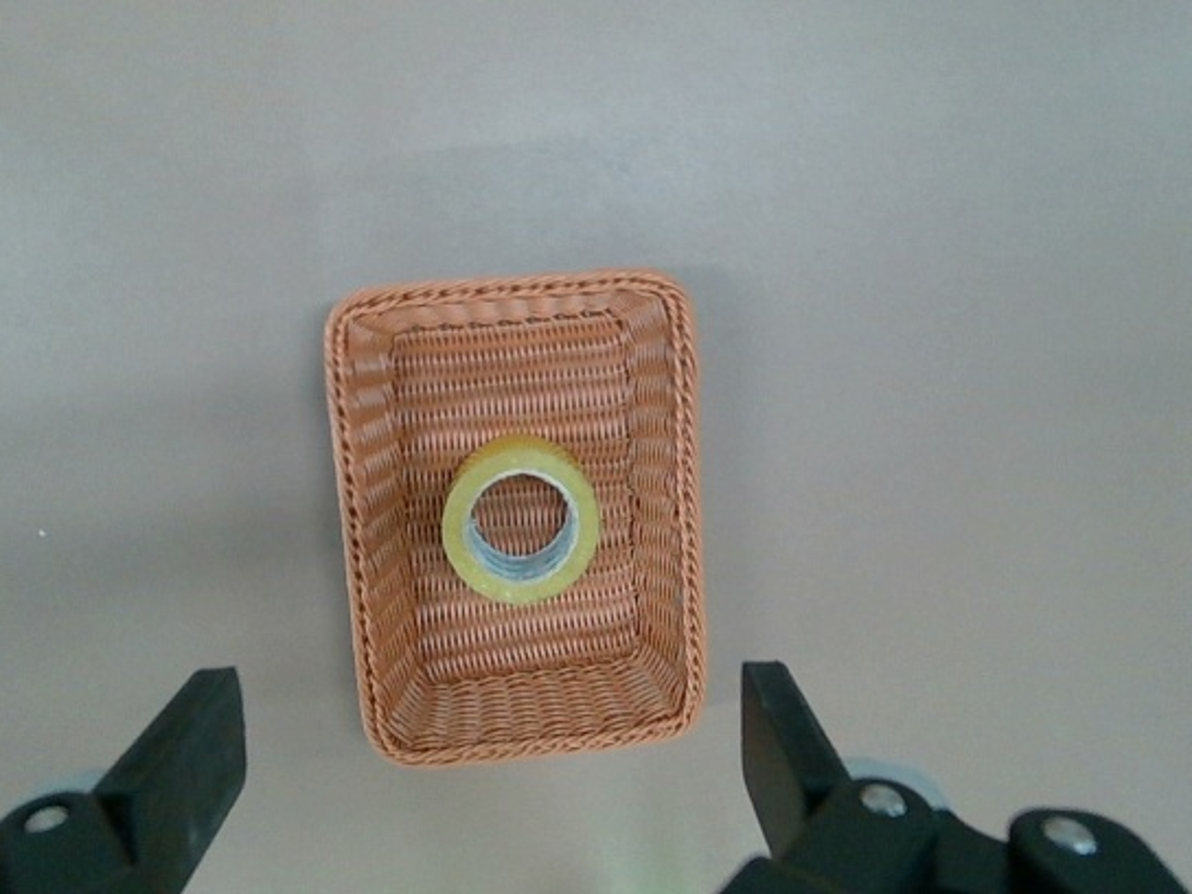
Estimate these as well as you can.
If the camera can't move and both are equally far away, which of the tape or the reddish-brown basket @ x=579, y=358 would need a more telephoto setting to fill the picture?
The tape
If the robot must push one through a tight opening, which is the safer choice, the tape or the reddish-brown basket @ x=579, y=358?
The tape
